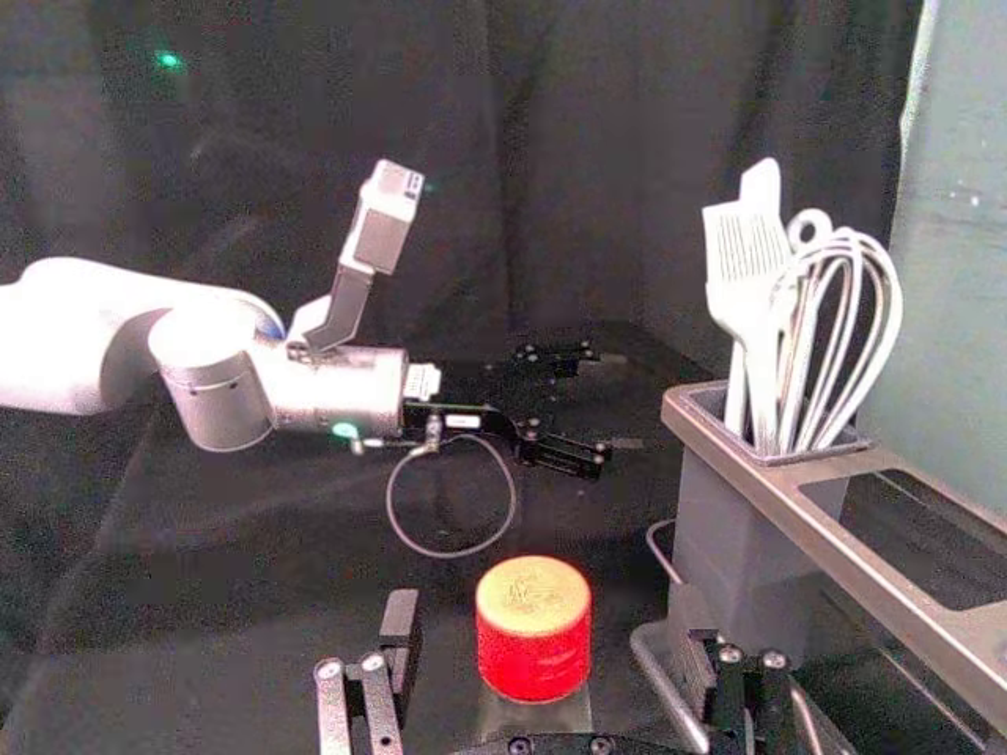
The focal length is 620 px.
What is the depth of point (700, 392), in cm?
28.3
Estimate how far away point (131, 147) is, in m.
0.68
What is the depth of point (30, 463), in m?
0.60
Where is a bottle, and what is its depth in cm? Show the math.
Position in the image: (532, 598)
Edges: (478, 650), (589, 649)
Span in pixels = sqrt((589 - 478)**2 + (650 - 649)**2) = 111 px
Actual span ~ 2.8 cm
Depth = focal length * actual span / span in pixels = 620 * 2.8 / 111 = 15.6 cm
